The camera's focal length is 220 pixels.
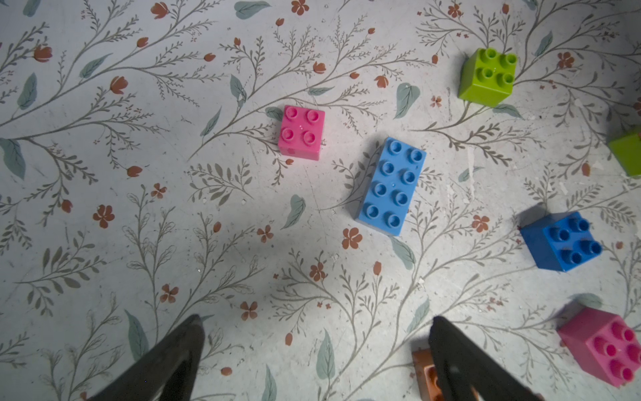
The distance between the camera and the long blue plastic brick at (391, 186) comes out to 6 inches.
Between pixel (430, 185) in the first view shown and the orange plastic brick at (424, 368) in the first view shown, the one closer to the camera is the orange plastic brick at (424, 368) in the first view shown.
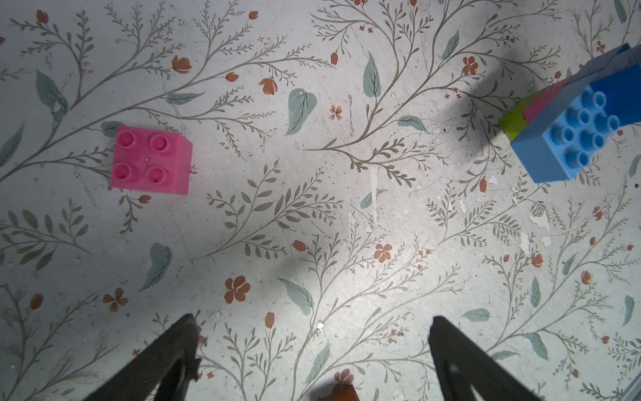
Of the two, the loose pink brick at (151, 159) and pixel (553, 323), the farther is pixel (553, 323).
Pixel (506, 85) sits 8 inches from the camera.
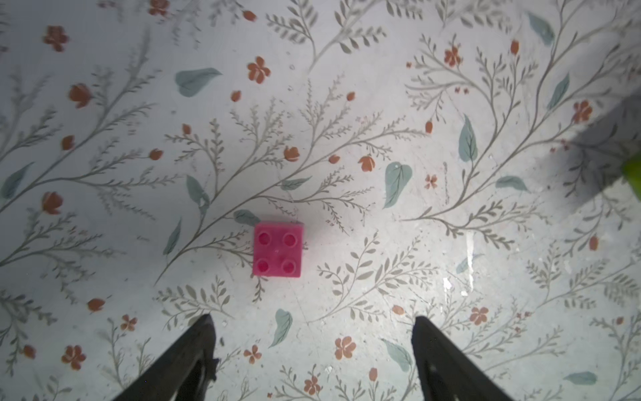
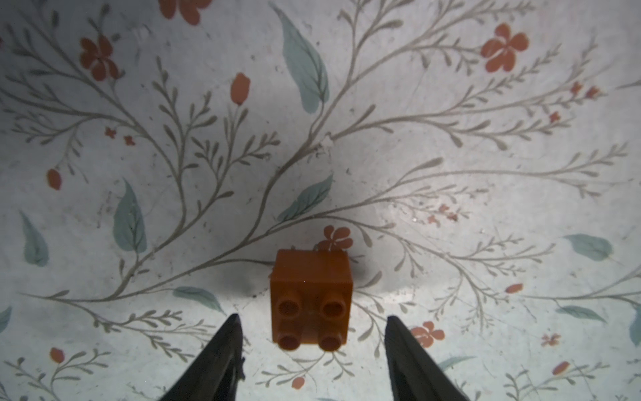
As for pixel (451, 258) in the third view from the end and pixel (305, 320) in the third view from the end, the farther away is pixel (451, 258) in the third view from the end.
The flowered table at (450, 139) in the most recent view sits 3 inches from the camera.
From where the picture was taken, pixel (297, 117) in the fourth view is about 3 inches away.
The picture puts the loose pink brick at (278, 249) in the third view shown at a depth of 6 inches.
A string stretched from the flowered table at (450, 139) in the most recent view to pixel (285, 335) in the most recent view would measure 4 inches.
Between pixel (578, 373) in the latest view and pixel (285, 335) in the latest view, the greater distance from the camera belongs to pixel (578, 373) in the latest view.
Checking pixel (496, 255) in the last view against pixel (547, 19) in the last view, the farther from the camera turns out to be pixel (496, 255) in the last view.
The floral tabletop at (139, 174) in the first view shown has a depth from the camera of 7 inches.
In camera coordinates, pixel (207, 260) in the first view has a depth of 7 inches.
